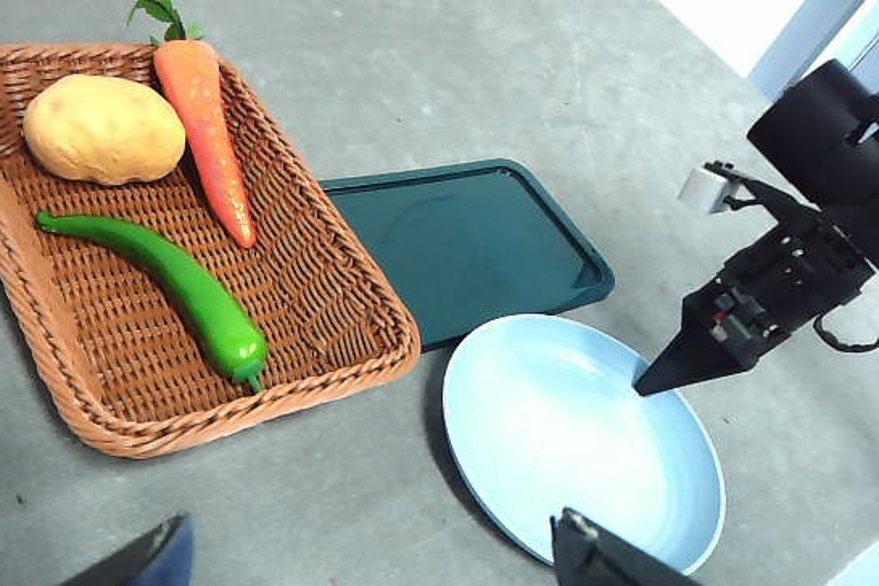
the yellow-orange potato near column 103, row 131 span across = 6.2 cm
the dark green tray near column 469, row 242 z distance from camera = 57.1 cm
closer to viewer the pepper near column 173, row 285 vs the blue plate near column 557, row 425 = The pepper
